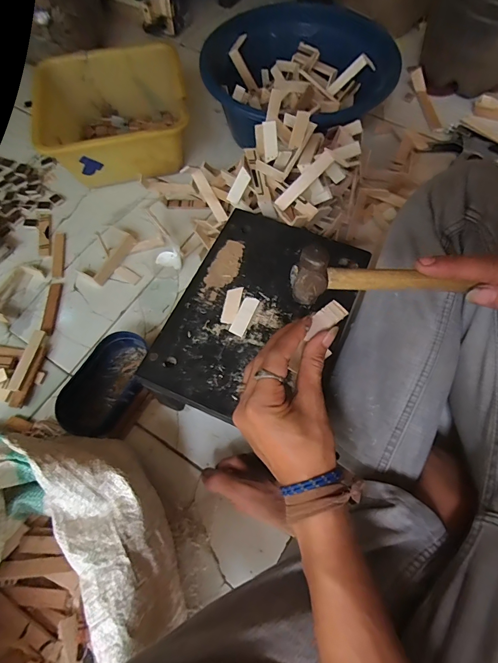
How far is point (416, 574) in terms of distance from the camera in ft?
1.07

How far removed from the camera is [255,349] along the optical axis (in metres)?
0.44

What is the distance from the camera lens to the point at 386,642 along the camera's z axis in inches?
9.17

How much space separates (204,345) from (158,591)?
0.827 ft

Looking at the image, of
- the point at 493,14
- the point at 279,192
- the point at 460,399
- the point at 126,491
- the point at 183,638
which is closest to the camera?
the point at 183,638

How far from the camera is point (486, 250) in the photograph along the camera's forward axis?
397 mm

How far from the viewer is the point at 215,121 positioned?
787mm

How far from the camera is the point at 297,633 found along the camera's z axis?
0.27 metres

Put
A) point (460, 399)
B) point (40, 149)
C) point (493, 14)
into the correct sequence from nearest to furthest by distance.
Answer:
point (460, 399) → point (40, 149) → point (493, 14)

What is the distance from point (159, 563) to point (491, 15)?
1.01 m

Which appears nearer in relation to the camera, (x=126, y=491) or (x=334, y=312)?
(x=334, y=312)

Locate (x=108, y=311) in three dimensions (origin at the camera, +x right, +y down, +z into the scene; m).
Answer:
(-0.233, -0.033, 0.607)

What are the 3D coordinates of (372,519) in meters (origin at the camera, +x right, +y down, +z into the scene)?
(0.116, 0.177, 0.346)

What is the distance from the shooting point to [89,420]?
1.689 feet

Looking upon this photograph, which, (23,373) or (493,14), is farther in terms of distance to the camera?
(493,14)

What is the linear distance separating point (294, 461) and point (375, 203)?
21.26 inches

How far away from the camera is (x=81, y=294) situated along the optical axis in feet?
2.04

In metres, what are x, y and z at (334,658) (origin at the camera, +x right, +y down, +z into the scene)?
(0.054, 0.209, 0.235)

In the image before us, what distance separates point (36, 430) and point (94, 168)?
0.45m

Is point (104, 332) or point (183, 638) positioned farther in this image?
point (104, 332)

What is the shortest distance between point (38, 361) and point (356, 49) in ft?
2.70

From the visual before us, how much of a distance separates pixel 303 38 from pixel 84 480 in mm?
881

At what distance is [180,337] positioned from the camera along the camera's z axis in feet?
1.45
